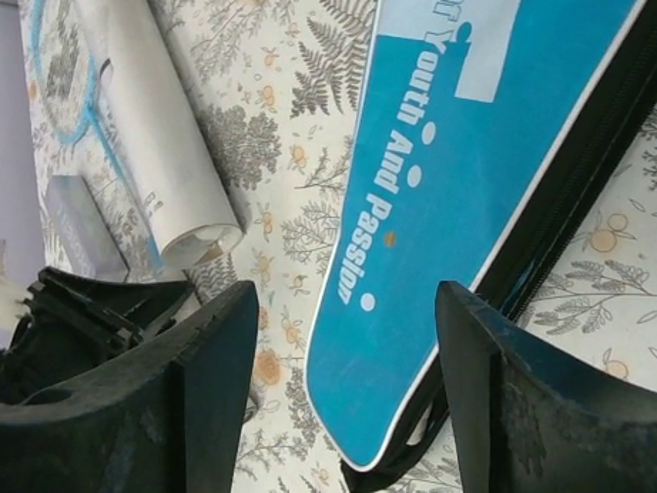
From the camera, how far is the spot at (221, 30) in cm? Tell me briefly.
That's 46.1cm.

I need to know: is the spot at (562, 329) over 40cm from the camera? Answer yes or no.
No.

From the camera's point of view, is the spot at (399, 171) or the spot at (89, 109) farther away? Tell me briefly.
I think the spot at (89, 109).

Depth check: which is nearer the camera, the spot at (147, 368) or the spot at (489, 221)? Tell me briefly.
The spot at (147, 368) is nearer.

What's the spatial distance between the spot at (562, 329) and the spot at (399, 171) in cm? Tell me briefly.
Best guess: 11.8cm.

Next, the distance between the spot at (221, 30) and the spot at (147, 368). Report lengths in cm. Tell me briefly.
It's about 42.7cm.

Is the gap between the camera and the spot at (647, 288) smaller than 20cm? Answer yes or no.
No.

